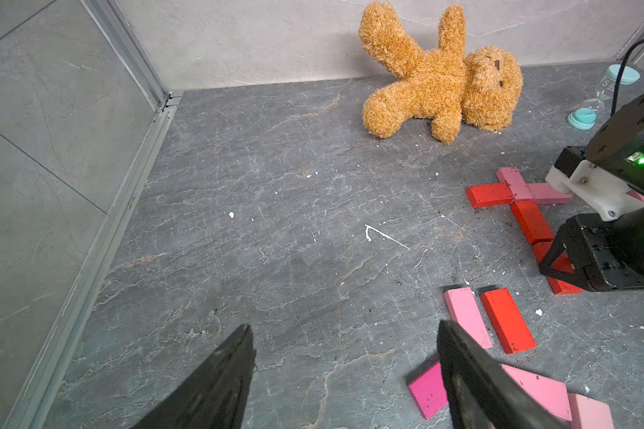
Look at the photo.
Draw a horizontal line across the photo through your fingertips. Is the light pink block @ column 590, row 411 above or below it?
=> Below
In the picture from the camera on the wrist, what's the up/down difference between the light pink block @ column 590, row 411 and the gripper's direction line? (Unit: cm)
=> 17.9 cm down
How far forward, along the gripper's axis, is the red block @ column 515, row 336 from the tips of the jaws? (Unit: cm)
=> 11.0 cm
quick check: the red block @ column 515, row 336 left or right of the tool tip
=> Right
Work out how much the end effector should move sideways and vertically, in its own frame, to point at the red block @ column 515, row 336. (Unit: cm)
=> 18.2 cm right and 15.0 cm down
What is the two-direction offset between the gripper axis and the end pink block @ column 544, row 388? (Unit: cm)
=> 19.3 cm right and 17.1 cm down
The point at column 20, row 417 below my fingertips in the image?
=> Yes
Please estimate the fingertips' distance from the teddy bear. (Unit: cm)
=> 44.8 cm
